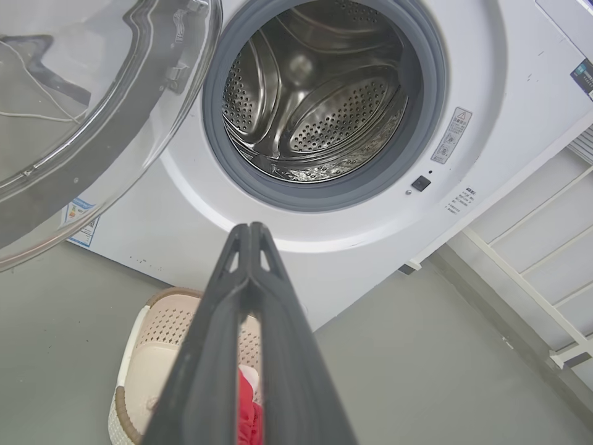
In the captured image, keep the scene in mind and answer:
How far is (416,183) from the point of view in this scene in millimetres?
527

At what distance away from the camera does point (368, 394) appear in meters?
0.822

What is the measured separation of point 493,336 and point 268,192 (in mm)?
1476

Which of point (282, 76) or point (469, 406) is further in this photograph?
point (469, 406)

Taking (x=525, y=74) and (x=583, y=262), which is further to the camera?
(x=583, y=262)

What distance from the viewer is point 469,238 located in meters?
1.839

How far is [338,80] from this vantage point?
770 millimetres

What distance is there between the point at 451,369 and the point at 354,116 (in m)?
0.920

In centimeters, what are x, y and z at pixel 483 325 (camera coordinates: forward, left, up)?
(153.3, -86.8, -48.1)

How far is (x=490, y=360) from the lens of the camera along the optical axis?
1320mm

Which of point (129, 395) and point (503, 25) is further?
point (129, 395)

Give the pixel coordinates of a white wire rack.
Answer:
(532, 291)

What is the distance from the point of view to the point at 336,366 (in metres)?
0.818

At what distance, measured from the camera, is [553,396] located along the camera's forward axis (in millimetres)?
1427

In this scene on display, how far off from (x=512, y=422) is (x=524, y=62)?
121.1 centimetres

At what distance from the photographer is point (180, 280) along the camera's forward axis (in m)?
0.627

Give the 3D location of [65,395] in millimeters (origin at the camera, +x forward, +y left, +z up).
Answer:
(422, 353, -269)

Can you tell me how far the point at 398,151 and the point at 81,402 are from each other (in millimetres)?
632
